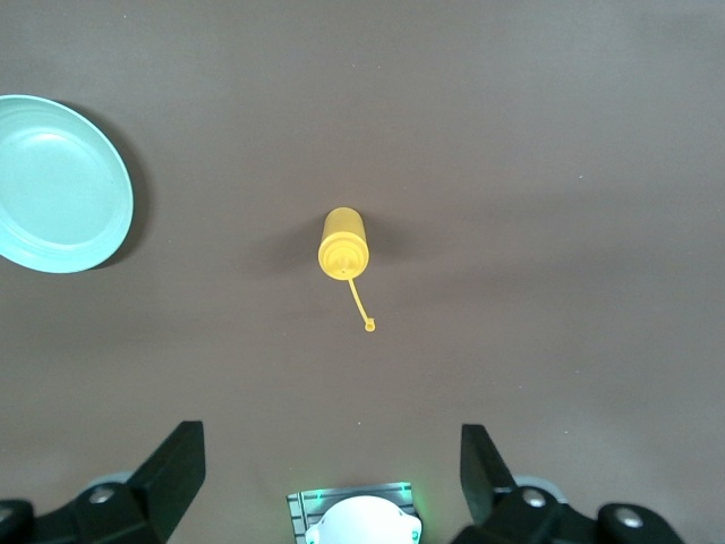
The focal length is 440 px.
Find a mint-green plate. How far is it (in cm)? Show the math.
Position in the image: (66, 197)
Edge pixels: (66, 107), (66, 272)
Size in the image = 272 − 107 = 165 px
Real size ≈ 19.2 cm
Depth = focal length × real size ÷ size in the image = 440 × 19.2 ÷ 165 = 51.2 cm
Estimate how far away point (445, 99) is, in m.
0.50
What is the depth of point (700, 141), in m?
0.53
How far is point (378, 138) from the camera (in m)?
0.51
